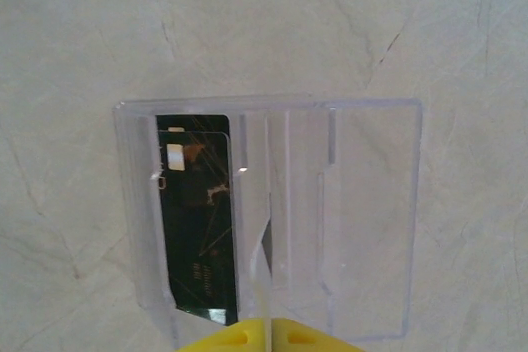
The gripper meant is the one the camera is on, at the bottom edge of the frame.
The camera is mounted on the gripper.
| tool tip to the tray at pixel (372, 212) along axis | 13 centimeters |
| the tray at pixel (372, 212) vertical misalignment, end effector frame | down: 4 centimeters |
